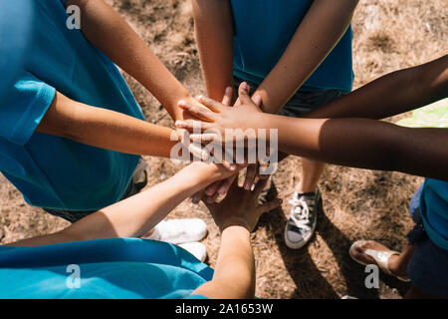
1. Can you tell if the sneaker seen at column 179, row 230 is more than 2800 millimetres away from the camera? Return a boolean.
false
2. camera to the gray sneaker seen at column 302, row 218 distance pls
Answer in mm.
1344 millimetres
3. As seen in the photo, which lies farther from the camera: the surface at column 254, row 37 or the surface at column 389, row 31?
the surface at column 389, row 31
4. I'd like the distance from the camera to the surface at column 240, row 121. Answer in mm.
951 millimetres
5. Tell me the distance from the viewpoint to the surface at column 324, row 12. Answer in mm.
916 millimetres
